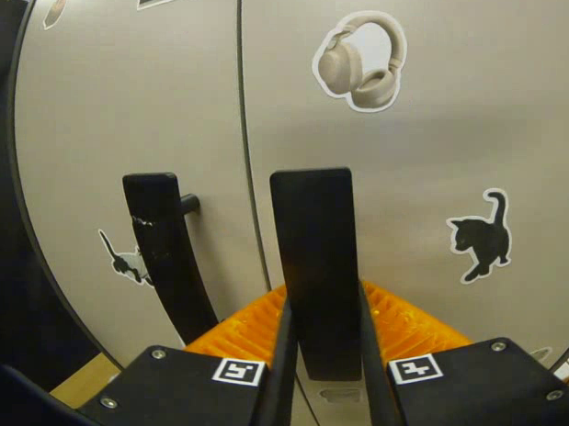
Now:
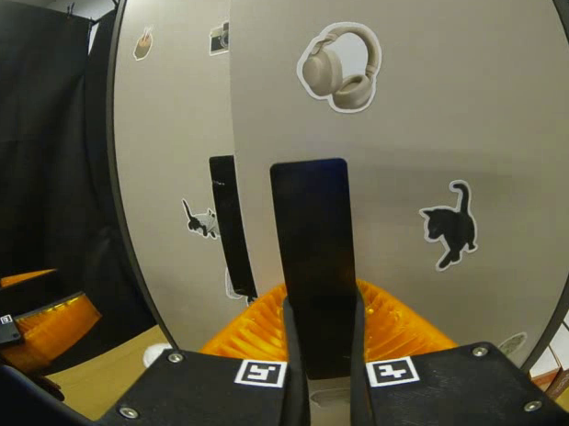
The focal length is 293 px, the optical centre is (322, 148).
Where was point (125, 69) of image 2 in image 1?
[34, 42]
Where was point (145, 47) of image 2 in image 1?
[57, 12]
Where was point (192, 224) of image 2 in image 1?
[118, 265]
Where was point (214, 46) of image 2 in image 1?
out of view
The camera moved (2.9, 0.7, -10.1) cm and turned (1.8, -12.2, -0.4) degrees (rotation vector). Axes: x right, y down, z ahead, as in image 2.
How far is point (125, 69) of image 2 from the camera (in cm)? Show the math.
Same point in image 1: (34, 42)
Lens distortion: too large to triangulate
Depth by eye ~ 32.7 cm
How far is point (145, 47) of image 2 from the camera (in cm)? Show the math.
Same point in image 1: (57, 12)
Lens distortion: too large to triangulate
Depth by eye ~ 31.2 cm
